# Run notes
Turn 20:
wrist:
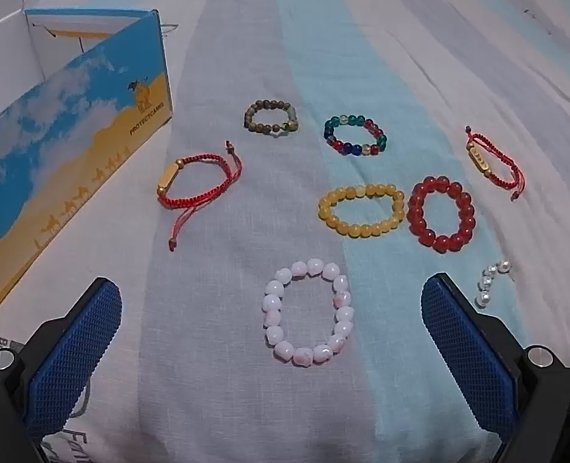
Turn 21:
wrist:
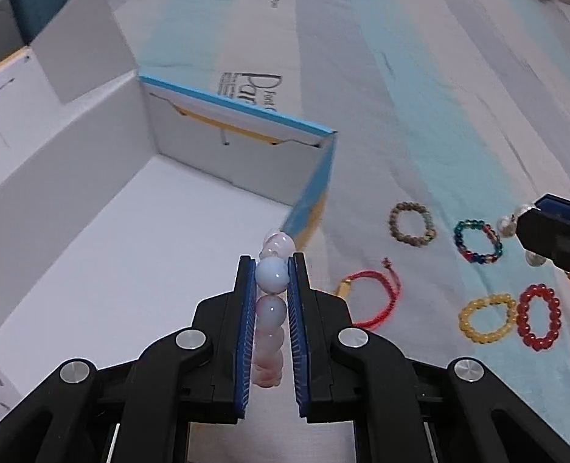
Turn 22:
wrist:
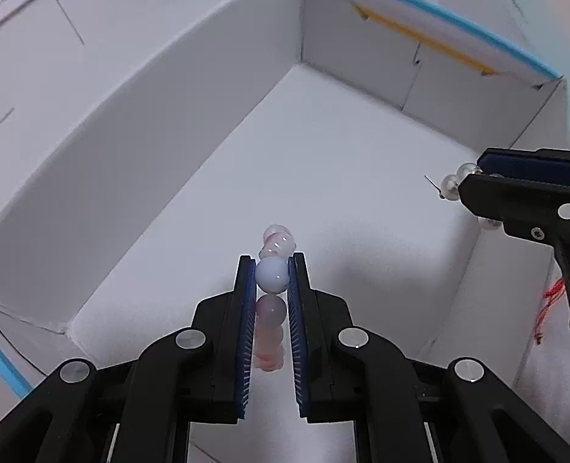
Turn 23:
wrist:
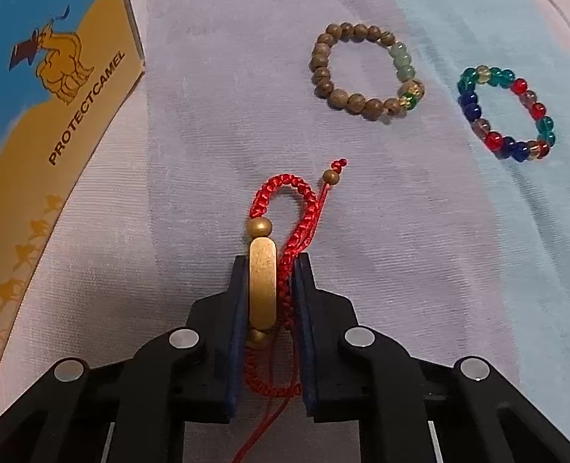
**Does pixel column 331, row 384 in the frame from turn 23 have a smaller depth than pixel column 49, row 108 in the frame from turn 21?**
Yes.

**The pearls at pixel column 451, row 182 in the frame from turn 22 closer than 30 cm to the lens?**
Yes.

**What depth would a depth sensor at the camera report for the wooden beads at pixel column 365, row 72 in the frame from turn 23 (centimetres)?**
16.7

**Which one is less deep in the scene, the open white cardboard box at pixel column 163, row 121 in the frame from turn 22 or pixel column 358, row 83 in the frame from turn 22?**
open white cardboard box at pixel column 163, row 121 in the frame from turn 22

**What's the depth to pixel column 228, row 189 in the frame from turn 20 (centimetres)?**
31.1

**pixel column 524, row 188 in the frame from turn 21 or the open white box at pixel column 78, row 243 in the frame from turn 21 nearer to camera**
open white box at pixel column 78, row 243 in the frame from turn 21

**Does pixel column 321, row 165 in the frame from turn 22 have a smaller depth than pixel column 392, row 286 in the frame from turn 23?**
No.

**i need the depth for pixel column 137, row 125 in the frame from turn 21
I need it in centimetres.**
39.5

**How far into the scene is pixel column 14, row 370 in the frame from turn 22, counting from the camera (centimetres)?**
11.8

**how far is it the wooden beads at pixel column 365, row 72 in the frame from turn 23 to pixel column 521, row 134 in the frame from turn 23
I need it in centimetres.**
9.7

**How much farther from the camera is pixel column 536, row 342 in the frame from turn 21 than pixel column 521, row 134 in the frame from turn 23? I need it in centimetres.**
15.9

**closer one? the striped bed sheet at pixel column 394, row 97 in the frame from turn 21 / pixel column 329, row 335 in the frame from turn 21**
pixel column 329, row 335 in the frame from turn 21

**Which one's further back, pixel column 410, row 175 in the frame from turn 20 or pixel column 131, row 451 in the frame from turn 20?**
pixel column 410, row 175 in the frame from turn 20

